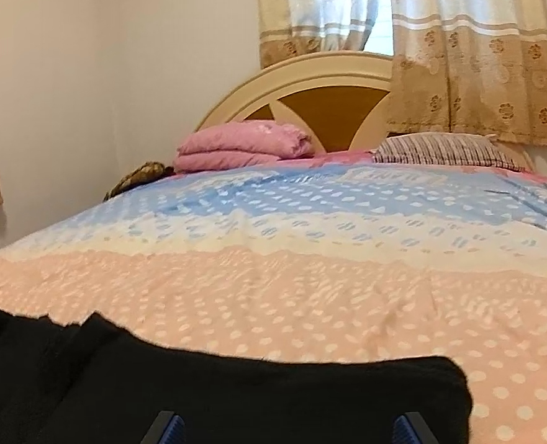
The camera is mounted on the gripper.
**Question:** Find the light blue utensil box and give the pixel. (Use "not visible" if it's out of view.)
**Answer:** not visible

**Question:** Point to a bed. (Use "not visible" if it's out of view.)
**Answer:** x=531, y=325

